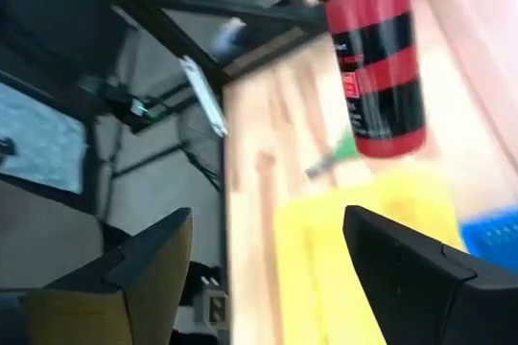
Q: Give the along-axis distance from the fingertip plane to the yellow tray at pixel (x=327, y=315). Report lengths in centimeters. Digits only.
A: 19.4
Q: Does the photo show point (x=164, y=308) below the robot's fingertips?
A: yes
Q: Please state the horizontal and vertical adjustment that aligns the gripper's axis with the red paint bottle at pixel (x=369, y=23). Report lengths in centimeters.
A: right: 3.8, then up: 6.7
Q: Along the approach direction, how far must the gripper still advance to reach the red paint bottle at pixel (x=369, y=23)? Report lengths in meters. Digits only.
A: 0.038
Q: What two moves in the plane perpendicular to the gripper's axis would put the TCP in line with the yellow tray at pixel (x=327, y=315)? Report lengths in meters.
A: right: 0.089, then down: 0.240
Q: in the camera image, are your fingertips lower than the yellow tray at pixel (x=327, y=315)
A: no
